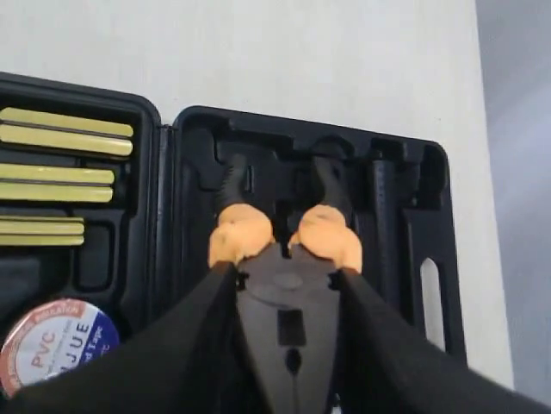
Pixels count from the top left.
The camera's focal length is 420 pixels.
3D dist point (x=120, y=92) to the orange-and-black-handled pliers at (x=288, y=297):
179mm
additional distance point (x=247, y=147) beyond point (x=116, y=292):
57mm
the orange-and-black-handled pliers at (x=288, y=297) distance to camera:
96mm
which farther point (x=120, y=92) vs point (x=349, y=129):
point (x=349, y=129)
point (x=341, y=117) distance from viewpoint:
324mm
